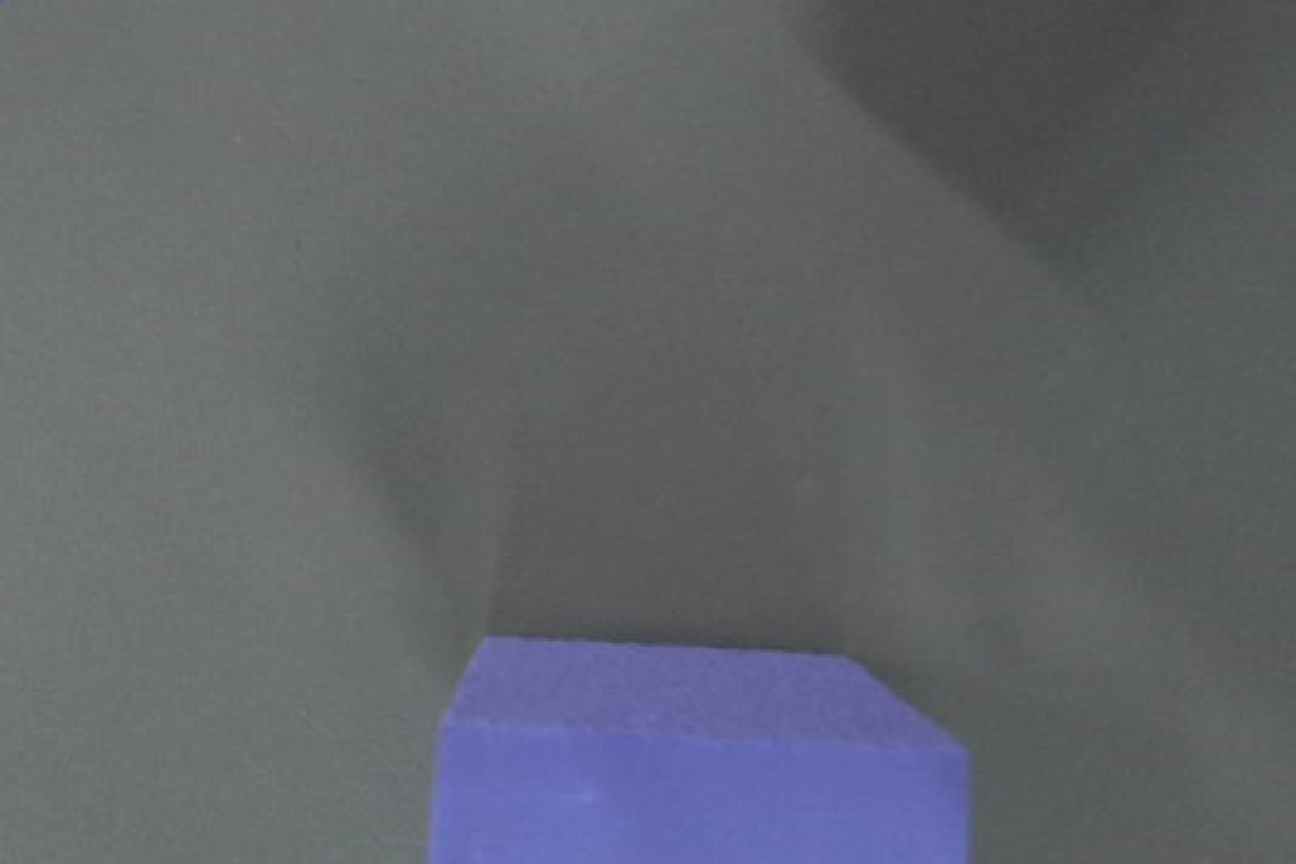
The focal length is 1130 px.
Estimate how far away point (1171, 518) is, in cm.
19.6
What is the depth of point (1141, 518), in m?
0.196
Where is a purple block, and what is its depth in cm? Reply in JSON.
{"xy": [610, 772], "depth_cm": 12.8}
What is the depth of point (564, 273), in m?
0.200
